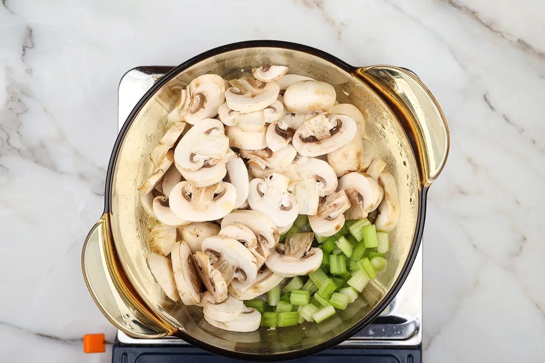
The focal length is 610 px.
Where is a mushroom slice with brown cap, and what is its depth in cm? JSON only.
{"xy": [202, 201], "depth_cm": 45.8}
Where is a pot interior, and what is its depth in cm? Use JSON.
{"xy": [140, 221], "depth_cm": 47.7}
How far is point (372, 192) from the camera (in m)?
0.463
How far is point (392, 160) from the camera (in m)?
0.485
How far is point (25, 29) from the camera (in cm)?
56.5
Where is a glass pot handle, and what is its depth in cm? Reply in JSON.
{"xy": [116, 288], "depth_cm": 43.5}
